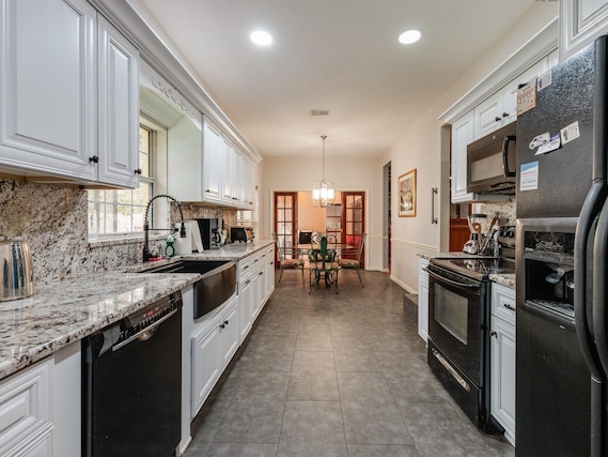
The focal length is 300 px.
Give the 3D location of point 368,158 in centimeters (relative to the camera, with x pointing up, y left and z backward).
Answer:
(169, -157, -728)

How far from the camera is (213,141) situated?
3059mm

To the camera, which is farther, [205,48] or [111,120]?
[205,48]

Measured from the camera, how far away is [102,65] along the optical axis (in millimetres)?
1385

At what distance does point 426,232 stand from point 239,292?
2.84m

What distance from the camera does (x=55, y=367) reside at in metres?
0.78

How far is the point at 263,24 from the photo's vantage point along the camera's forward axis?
2.44 metres

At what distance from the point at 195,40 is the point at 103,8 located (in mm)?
1448

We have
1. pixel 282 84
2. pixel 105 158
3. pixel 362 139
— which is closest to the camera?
pixel 105 158

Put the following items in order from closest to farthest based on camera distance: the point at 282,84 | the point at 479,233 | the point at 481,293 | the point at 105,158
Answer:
the point at 105,158 < the point at 481,293 < the point at 479,233 < the point at 282,84

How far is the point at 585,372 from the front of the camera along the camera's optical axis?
0.92 meters

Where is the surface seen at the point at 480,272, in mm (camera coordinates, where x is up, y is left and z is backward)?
(-265, -1064, -1784)

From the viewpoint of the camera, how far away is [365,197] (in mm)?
7265

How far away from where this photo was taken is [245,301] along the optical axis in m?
2.79

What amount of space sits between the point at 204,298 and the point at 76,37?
133 centimetres

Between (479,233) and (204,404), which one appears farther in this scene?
(479,233)

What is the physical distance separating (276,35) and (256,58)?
417 mm

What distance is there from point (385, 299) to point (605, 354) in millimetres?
3875

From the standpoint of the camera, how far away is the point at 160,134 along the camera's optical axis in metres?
2.84

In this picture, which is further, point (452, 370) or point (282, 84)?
point (282, 84)

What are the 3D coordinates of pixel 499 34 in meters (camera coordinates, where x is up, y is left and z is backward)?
(1.67, -1.69, -2.55)

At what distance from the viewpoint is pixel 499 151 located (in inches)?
78.2

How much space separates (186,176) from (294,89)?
1.75m
